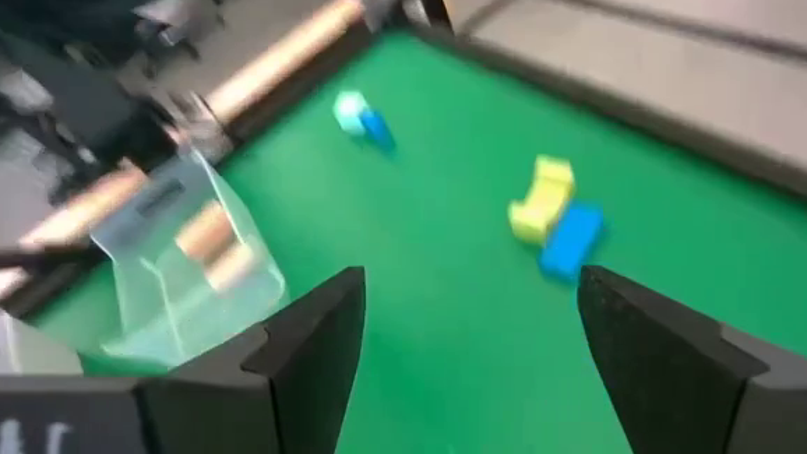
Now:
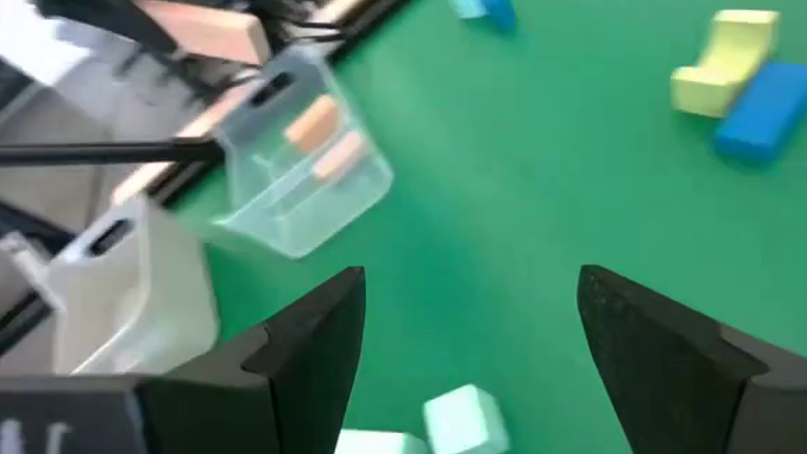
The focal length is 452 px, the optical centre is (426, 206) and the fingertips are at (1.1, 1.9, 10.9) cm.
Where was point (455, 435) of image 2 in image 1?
out of view
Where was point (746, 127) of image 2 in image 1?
[560, 255]
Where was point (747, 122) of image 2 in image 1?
[561, 251]
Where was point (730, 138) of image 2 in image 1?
[551, 263]
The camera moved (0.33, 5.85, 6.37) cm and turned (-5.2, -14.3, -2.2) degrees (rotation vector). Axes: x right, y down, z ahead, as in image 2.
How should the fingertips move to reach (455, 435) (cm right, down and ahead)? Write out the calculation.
Match in image 1: out of view, so can't triangulate
Depth: about 21.8 cm
Right of the camera = (x - centre x) * depth / focal length = (455 - 426) * 21.8 / 452 = 1.4 cm
Down from the camera = (y - centre y) * depth / focal length = (435 - 206) * 21.8 / 452 = 11.0 cm
Offset = (right, down, depth) - fingertips = (1.4, 11.0, 21.8) - (1.1, 1.9, 10.9) = (0.3, 9.1, 10.9) cm
If I closed now, would that point be between the fingertips? no
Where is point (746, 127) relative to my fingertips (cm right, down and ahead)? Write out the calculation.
Match in image 1: (560, 255)
Lens distortion: small
With the camera's turn undone = (560, 255) rotated by (5.2, 14.3, 2.2) degrees = (693, 225)
Shift in y = 225 - 127 = 98 px
Pixels from centre = 225 - 206 = 19 px
Depth = (focal length * move down - pixels from centre * move ahead) / shift = (452 * 5.85 - 19 * 6.37) / 98 = (2644.2 - 121.03) / 98 = 2523.17 / 98 = 25.7 cm
Right of the camera: about 18.4 cm
Down from the camera: about -4.5 cm
Offset = (right, down, depth) - fingertips = (18.4, -4.5, 25.7) - (1.1, 1.9, 10.9) = (17.3, -6.4, 14.8) cm
If I closed now, would that point be between the fingertips? no
